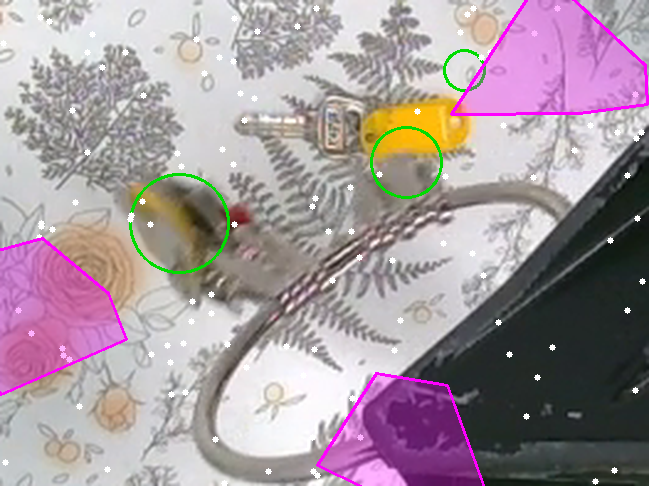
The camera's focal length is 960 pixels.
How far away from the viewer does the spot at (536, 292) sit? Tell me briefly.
The depth is 13.6 centimeters.
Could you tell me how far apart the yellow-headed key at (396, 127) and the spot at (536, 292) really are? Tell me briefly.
My estimate is 28.2 centimeters.
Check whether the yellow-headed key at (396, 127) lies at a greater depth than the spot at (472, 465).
yes
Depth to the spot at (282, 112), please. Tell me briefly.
Roughly 41.3 centimeters.
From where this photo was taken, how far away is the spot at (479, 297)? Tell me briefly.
Approximately 42.8 centimeters.
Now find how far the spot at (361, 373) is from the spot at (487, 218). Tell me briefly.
Roughly 8.8 centimeters in a straight line.
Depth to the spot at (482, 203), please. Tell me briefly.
Roughly 42.6 centimeters.
